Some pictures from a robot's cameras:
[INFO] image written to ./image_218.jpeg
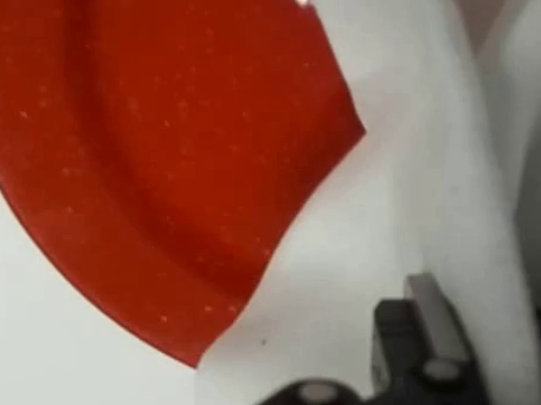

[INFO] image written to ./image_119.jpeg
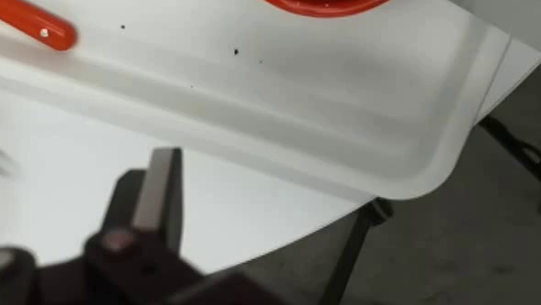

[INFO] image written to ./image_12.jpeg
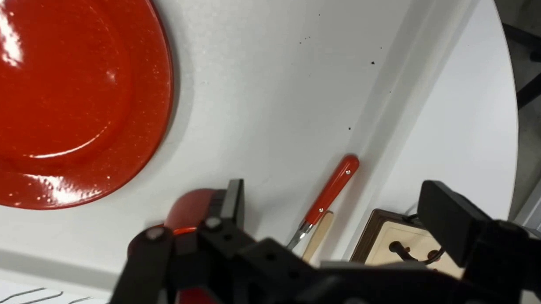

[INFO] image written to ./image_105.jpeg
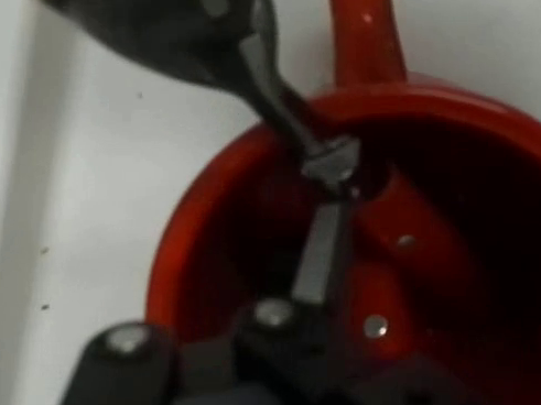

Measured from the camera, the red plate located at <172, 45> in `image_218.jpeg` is 28.6 centimeters away.
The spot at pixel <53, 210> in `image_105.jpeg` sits 24.1 centimeters from the camera.
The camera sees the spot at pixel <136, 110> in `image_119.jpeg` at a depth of 36.5 centimeters.
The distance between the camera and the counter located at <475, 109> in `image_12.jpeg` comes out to 32.2 centimeters.
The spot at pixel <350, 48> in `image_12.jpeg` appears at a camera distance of 29.7 centimeters.
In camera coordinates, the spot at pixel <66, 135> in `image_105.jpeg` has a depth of 23.4 centimeters.
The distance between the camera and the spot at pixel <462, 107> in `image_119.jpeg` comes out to 34.7 centimeters.
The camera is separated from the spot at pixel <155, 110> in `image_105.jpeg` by 22.9 centimeters.
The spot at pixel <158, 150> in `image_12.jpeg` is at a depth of 31.7 centimeters.
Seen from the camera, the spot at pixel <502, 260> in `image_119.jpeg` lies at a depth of 121.1 centimeters.
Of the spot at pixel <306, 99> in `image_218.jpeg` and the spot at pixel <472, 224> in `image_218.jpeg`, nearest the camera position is the spot at pixel <472, 224> in `image_218.jpeg`.
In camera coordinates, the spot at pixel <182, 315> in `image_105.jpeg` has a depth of 16.7 centimeters.
